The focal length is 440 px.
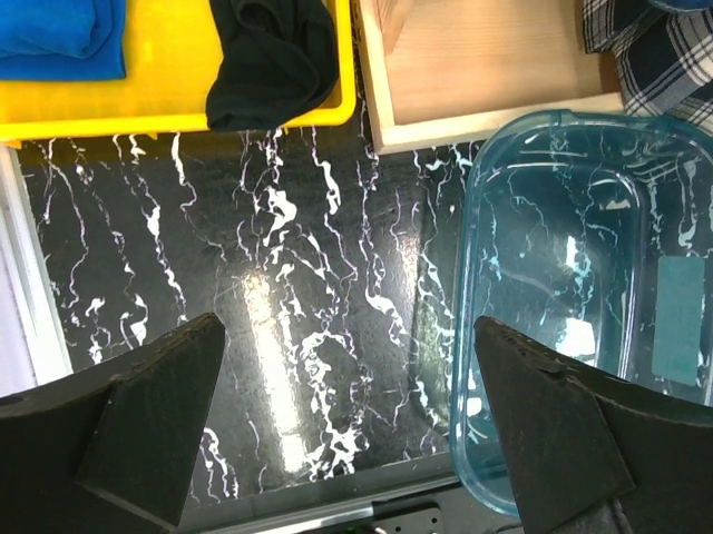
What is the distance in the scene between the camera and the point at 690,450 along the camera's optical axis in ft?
0.18

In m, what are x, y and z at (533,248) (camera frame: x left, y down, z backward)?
(-0.185, -0.024, -0.457)

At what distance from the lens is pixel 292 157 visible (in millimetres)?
430

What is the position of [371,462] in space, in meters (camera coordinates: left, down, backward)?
(-0.014, 0.205, -0.462)

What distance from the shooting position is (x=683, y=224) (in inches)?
16.55

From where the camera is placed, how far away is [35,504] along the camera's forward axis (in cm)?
6.3

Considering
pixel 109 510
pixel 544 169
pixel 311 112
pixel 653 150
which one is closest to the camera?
pixel 109 510

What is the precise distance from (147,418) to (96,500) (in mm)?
19

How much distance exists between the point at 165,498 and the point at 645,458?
0.10 metres

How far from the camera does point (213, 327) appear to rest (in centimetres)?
13.2

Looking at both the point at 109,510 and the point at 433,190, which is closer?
the point at 109,510

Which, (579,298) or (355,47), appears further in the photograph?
(579,298)

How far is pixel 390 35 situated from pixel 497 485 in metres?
0.42

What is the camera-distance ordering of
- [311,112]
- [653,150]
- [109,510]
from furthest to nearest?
1. [653,150]
2. [311,112]
3. [109,510]

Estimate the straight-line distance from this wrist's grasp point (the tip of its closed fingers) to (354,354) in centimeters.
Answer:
30.9

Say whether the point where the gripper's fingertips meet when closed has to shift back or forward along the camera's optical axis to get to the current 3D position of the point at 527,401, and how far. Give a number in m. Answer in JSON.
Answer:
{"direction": "back", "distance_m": 0.042}

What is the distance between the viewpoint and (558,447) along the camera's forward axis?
0.300 ft

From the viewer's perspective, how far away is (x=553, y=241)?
0.46m

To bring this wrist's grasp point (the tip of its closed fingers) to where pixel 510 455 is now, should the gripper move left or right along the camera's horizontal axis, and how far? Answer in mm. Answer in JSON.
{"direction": "right", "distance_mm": 44}

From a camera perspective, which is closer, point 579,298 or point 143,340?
point 143,340

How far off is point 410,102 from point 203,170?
21.5 centimetres

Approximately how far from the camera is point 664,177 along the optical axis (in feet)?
1.39

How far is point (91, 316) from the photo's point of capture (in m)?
0.43

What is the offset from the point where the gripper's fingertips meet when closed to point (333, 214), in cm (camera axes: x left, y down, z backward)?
(2.3, -7.7, -28.9)

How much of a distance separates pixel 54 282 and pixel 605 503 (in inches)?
19.15

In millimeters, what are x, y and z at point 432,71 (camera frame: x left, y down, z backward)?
(-74, -199, -430)

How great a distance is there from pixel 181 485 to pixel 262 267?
0.34 metres
